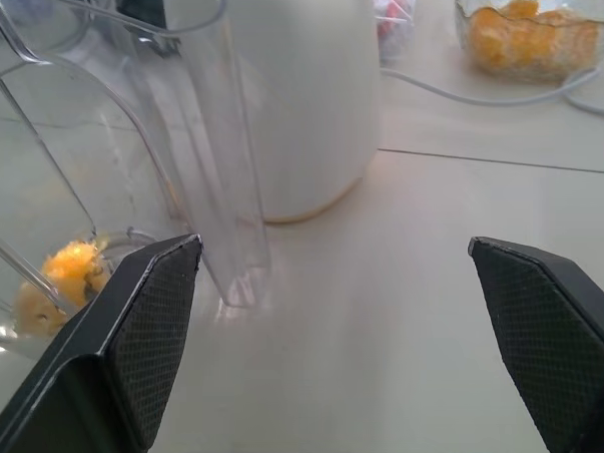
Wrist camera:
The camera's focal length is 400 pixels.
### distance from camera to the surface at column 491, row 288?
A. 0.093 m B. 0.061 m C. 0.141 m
A. 0.093 m

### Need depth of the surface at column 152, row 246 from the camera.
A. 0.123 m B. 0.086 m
B. 0.086 m

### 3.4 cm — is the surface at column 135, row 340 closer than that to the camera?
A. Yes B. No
B. No

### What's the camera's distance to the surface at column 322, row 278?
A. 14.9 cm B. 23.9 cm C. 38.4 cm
B. 23.9 cm

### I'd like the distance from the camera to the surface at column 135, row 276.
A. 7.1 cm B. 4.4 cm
A. 7.1 cm

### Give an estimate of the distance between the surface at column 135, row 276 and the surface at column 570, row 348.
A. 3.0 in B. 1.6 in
A. 3.0 in

